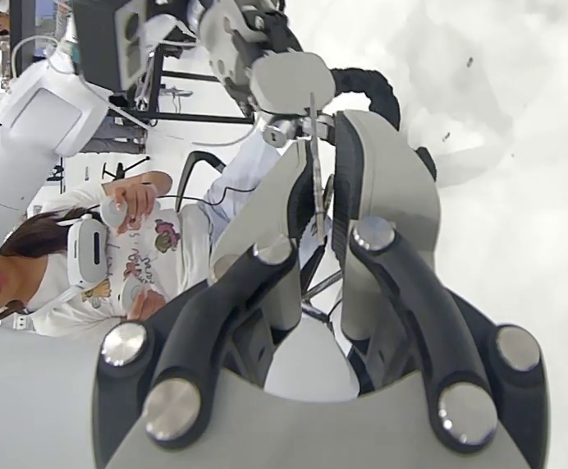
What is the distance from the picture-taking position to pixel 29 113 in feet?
1.695

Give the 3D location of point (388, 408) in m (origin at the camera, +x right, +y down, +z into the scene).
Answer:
(0.016, 0.027, 0.067)

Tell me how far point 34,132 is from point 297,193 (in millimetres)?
551

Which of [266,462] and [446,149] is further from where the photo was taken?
[446,149]

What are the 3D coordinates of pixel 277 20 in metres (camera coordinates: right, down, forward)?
(-0.009, -0.145, 0.248)

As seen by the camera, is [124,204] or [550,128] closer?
[550,128]

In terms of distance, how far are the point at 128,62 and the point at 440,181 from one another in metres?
0.324

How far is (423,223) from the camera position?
9.5cm

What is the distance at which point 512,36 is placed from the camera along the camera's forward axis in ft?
1.019

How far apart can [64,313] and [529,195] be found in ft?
3.016

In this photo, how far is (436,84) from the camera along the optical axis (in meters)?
0.398

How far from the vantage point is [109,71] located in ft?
0.835

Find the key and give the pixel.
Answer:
(315, 158)

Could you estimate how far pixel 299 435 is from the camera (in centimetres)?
6.5

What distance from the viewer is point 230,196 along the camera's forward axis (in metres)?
1.087

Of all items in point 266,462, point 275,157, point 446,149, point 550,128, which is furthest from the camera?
point 275,157

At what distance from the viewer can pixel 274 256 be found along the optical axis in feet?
0.292

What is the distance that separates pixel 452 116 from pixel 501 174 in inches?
3.30
